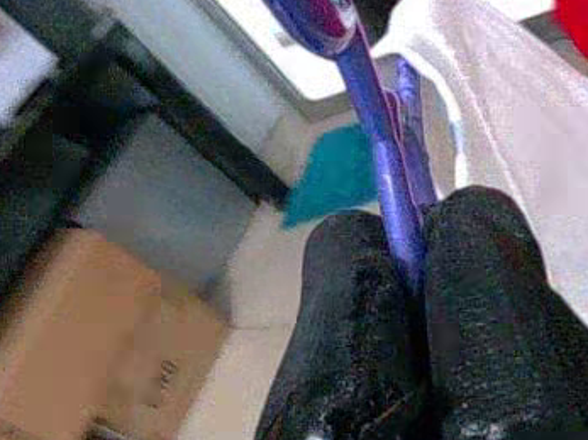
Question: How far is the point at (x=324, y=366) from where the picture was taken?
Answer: 6.4cm.

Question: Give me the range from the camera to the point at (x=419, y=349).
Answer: 6.9cm.

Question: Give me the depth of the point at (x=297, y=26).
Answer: 7.2cm.

